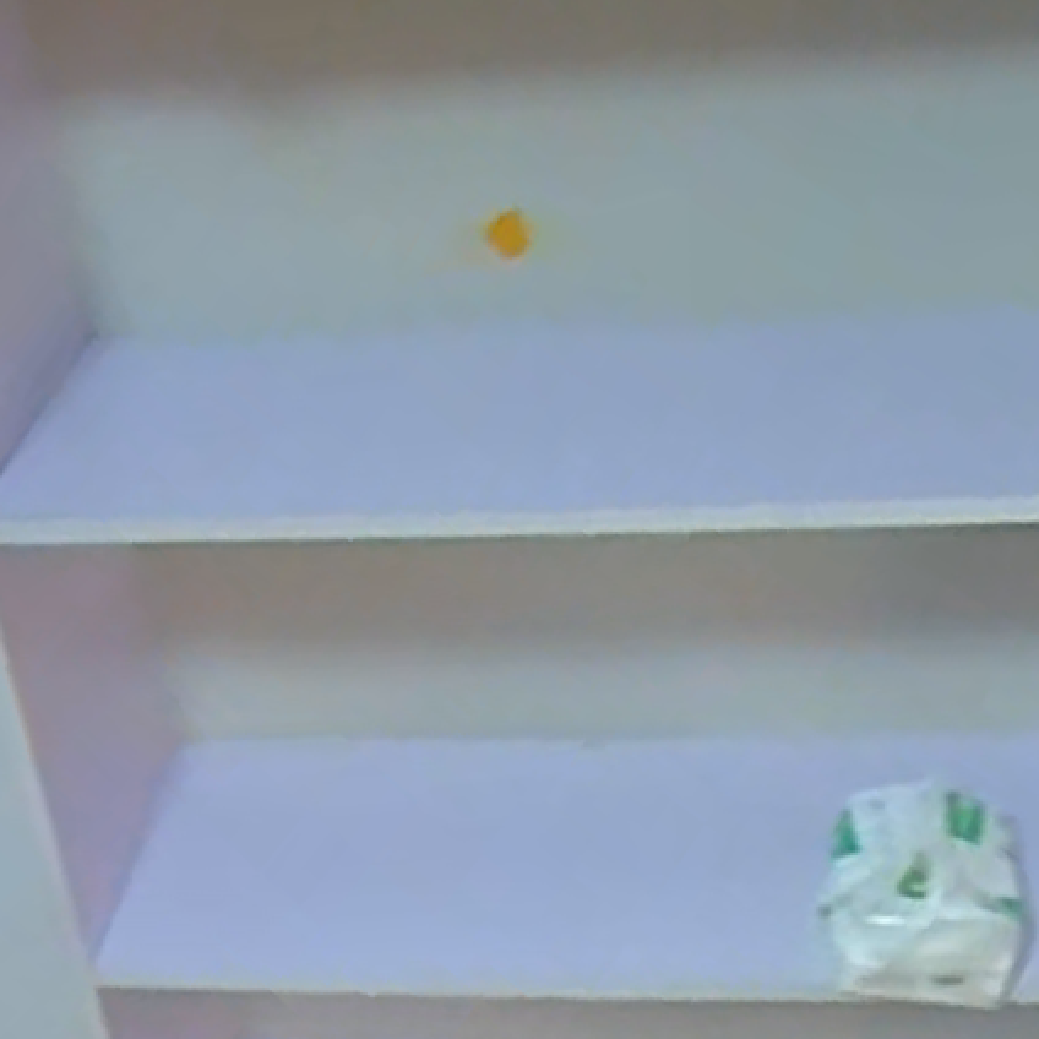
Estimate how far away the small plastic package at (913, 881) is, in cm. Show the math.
Endpoints: (925, 782), (925, 1002)
True size ≈ 13.0 cm
Size in the image = 1002 − 782 = 220 px
Focal length ≈ 1550 px
Depth = focal length × true size ÷ size in the image = 1550 × 13.0 ÷ 220 = 91.6 cm
